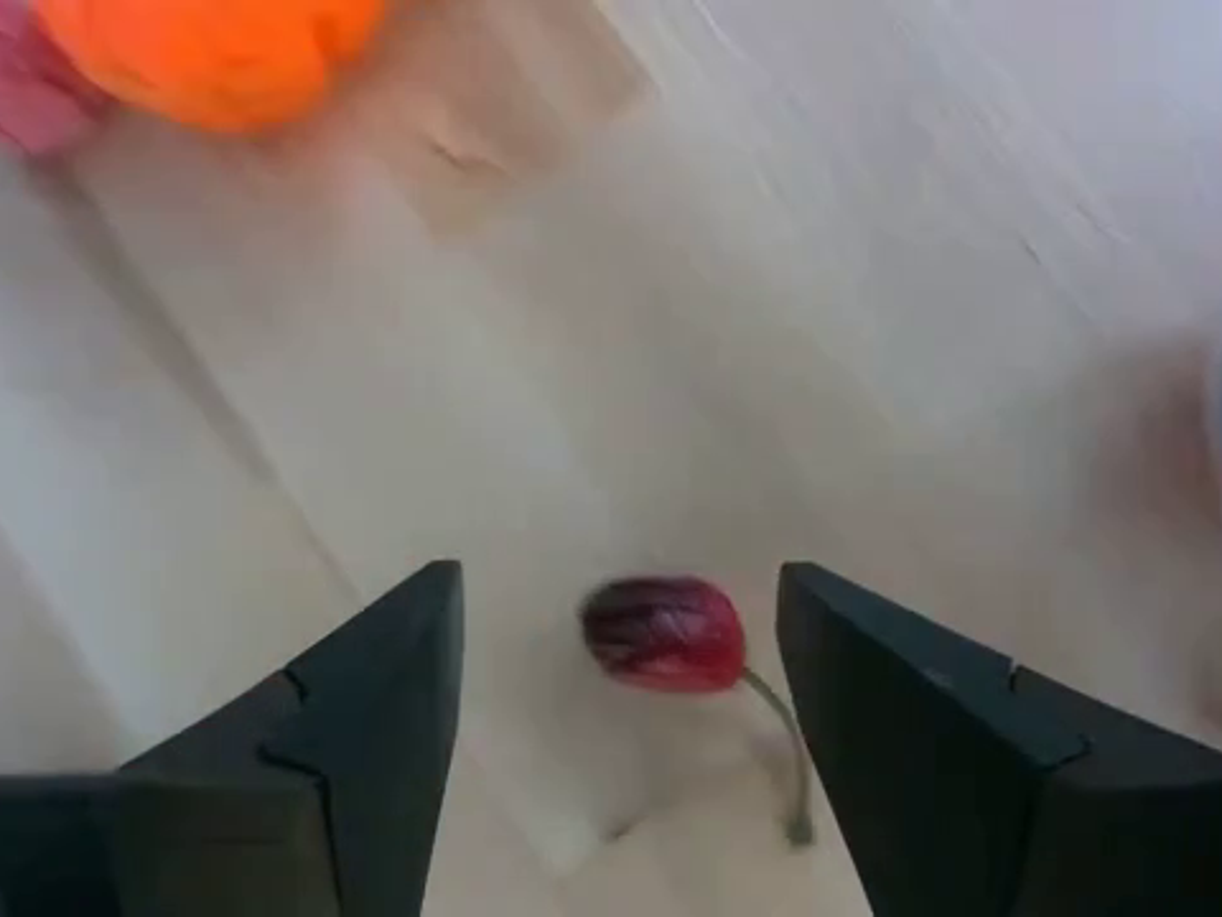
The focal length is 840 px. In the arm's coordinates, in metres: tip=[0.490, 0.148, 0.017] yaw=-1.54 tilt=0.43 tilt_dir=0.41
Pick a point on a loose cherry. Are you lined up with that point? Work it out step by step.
Loose cherry: at (663, 632)
Spot straight below the gripper: (645, 595)
Gap right in the picture ≈ 0.003 m
Gap up in the picture ≈ -0.005 m
Picture right, in the arm's axes = (cos(yaw), sin(yaw)) = (cos(-1.54), sin(-1.54)) = (0.031, -1.000)
Picture up, in the arm's axes = (-sin(yaw), cos(yaw)) = (1.000, 0.031)
Move = gap right × picture right + gap up × picture up = 0.003 × (0.031, -1.000) + (-0.005) × (1.000, 0.031) = (-0.005, -0.003) m
New position = tip + move = (0.490, 0.148) + (-0.005, -0.003) = (0.485, 0.145) m
Distance to move = √((-0.005)² + (-0.003)²) = 0.006 m
Lined up (within 0.02 m)? 0.006 < 0.02, so yes
